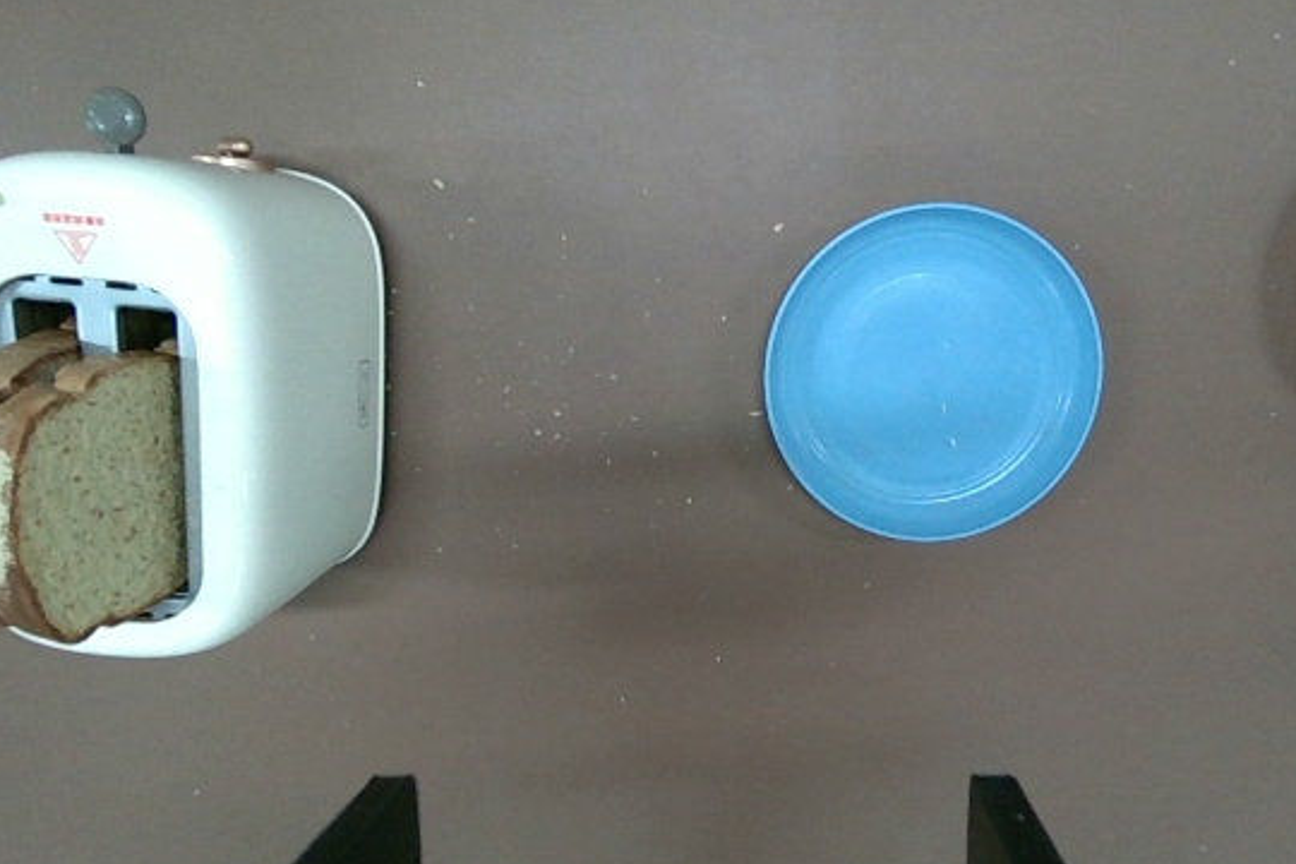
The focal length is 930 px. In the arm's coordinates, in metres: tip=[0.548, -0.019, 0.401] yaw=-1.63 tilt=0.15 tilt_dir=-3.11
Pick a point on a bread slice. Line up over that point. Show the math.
Bread slice: pixel (85, 546)
Spot straight below the gripper: (729, 383)
Error right in the picture: about -0.251 m
Error up in the picture: about -0.022 m
Picture right, in the arm's axes = (cos(yaw), sin(yaw)) = (cos(-1.63), sin(-1.63)) = (-0.059, -0.998)
Picture up, in the arm's axes = (-sin(yaw), cos(yaw)) = (0.998, -0.059)
Move = error right * picture right + error up * picture up = -0.251 * (-0.059, -0.998) + (-0.022) * (0.998, -0.059) = (-0.007, 0.252) m
Goal = tip + move = (0.548, -0.019) + (-0.007, 0.252) = (0.541, 0.233) m
Distance to move = sqrt((-0.007)^2 + 0.252^2) = 0.252 m
Lined up to begin with (within 0.02 m)? 0.252 >= 0.02, so no
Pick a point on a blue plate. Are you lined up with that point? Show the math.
Blue plate: pixel (932, 358)
Spot straight below the gripper: (729, 383)
Error right in the picture: about 0.122 m
Error up in the picture: about 0.013 m
Picture right, in the arm's axes = (cos(yaw), sin(yaw)) = (cos(-1.63), sin(-1.63)) = (-0.059, -0.998)
Picture up, in the arm's axes = (-sin(yaw), cos(yaw)) = (0.998, -0.059)
Move = error right * picture right + error up * picture up = 0.122 * (-0.059, -0.998) + 0.013 * (0.998, -0.059) = (0.006, -0.123) m
Goal = tip + move = (0.548, -0.019) + (0.006, -0.123) = (0.554, -0.142) m
Distance to move = sqrt(0.006^2 + (-0.123)^2) = 0.123 m
Lined up (within 0.02 m)? 0.123 >= 0.02, so no
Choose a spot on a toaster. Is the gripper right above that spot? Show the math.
Toaster: pixel (234, 253)
Spot straight below the gripper: (729, 383)
Error right in the picture: about -0.205 m
Error up in the picture: about 0.088 m
Picture right, in the arm's axes = (cos(yaw), sin(yaw)) = (cos(-1.63), sin(-1.63)) = (-0.059, -0.998)
Picture up, in the arm's axes = (-sin(yaw), cos(yaw)) = (0.998, -0.059)
Move = error right * picture right + error up * picture up = -0.205 * (-0.059, -0.998) + 0.088 * (0.998, -0.059) = (0.100, 0.199) m
Goal = tip + move = (0.548, -0.019) + (0.100, 0.199) = (0.648, 0.180) m
Distance to move = sqrt(0.100^2 + 0.199^2) = 0.223 m
Lined up (within 0.02 m)? 0.223 >= 0.02, so no
